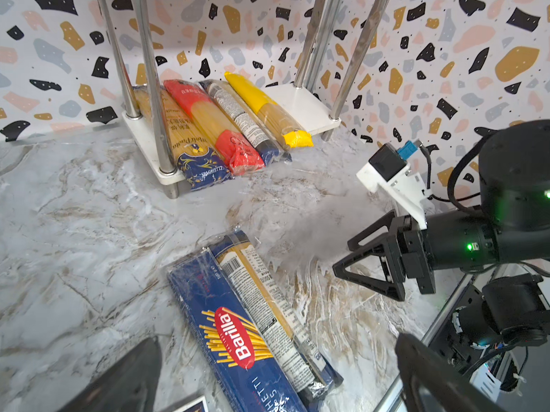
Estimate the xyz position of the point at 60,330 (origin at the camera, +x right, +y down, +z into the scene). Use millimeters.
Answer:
(-282, 154, 311)

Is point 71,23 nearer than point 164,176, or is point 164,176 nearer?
point 164,176

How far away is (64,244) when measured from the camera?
0.38 m

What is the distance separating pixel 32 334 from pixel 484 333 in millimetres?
681

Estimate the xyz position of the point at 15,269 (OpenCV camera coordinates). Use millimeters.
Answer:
(-371, 86, 343)

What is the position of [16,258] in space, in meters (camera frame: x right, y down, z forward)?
(-0.378, 0.072, 0.352)

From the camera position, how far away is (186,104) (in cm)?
49.7

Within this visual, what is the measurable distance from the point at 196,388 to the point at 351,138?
0.70m

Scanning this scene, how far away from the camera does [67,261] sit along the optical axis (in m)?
0.36

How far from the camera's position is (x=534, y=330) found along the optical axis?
322 mm

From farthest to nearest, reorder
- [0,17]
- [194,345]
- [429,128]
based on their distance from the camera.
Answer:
[429,128] → [0,17] → [194,345]

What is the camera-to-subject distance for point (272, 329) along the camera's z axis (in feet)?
1.10

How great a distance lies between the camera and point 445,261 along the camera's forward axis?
0.24 meters

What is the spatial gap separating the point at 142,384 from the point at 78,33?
608 mm

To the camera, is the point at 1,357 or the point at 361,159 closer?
the point at 1,357

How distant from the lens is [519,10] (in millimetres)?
489

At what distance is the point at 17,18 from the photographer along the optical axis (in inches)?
15.94

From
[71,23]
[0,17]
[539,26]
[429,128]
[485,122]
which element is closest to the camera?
[0,17]

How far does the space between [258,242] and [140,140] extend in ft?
0.94

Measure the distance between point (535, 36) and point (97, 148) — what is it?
0.92 metres

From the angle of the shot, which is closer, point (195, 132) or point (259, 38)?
point (195, 132)

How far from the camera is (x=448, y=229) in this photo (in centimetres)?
23.7

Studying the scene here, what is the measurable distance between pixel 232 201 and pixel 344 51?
24.40 inches
